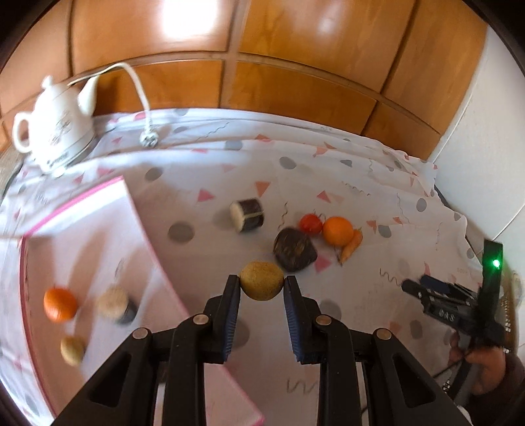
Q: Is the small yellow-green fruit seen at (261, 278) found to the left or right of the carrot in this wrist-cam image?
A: left
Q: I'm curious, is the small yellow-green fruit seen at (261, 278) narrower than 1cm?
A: no
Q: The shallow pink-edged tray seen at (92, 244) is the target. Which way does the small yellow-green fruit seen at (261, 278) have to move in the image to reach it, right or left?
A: left
